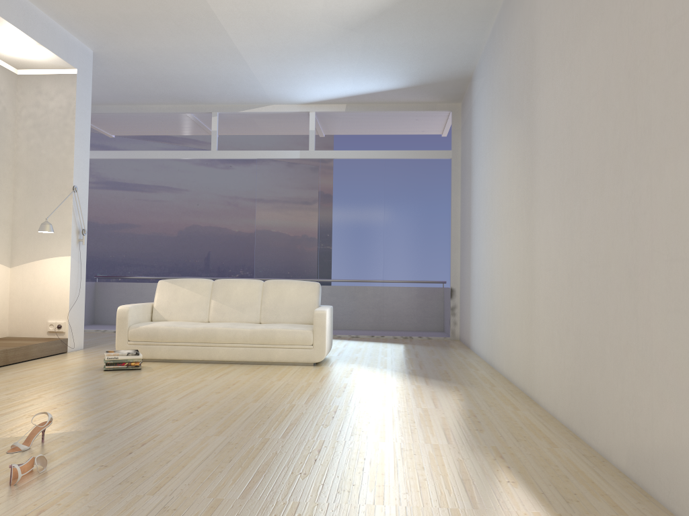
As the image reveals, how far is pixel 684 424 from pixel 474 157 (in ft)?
18.9

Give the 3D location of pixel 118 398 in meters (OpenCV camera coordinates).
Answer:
(-1.60, 0.99, 4.21)

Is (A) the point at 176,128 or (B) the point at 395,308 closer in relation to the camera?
(B) the point at 395,308

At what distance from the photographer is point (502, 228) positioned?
5604mm

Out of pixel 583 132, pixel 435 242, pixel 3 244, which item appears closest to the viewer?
pixel 583 132

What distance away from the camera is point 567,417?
353 cm

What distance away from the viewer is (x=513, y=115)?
521cm

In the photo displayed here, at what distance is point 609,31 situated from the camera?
2.92 m

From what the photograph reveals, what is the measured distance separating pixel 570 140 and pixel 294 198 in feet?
19.9

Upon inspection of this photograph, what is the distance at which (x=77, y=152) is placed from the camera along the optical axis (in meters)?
6.85

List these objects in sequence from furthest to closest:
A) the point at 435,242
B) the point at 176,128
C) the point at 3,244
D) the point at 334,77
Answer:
the point at 176,128
the point at 435,242
the point at 334,77
the point at 3,244

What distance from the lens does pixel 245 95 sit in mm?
8810

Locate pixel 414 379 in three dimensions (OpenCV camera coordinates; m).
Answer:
(0.61, 1.06, 5.19)

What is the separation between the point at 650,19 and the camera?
246 centimetres

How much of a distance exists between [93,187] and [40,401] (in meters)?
9.84

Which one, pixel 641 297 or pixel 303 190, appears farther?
pixel 303 190

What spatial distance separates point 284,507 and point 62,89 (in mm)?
6206

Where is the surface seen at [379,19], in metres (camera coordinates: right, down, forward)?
(0.36, -2.48, 6.22)

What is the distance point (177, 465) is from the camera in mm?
2701

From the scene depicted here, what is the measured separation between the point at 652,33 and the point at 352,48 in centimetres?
492

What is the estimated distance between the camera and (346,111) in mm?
9186

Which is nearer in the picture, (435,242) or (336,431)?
(336,431)

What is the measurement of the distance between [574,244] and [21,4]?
558 cm
